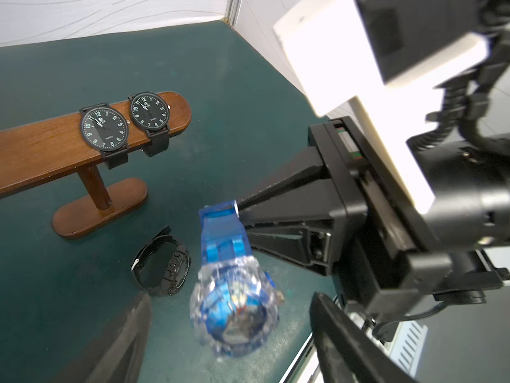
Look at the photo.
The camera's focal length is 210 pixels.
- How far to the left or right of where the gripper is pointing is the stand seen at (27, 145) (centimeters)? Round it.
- Left: 17cm
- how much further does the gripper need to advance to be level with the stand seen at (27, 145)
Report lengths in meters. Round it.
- Around 0.11m
